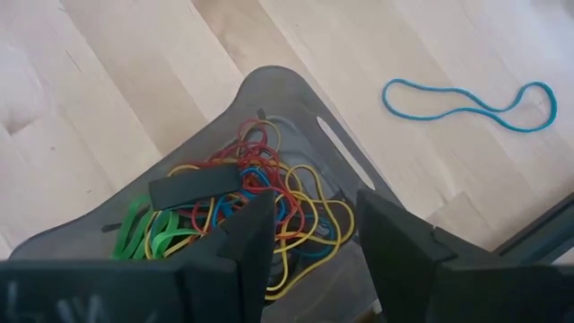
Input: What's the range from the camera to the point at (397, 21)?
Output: 24.9 cm
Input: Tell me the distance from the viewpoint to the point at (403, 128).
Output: 24.1 cm
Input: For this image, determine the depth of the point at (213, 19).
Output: 24.9 cm
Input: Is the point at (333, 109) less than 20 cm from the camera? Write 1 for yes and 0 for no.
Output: 0
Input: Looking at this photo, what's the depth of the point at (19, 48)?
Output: 24.5 cm
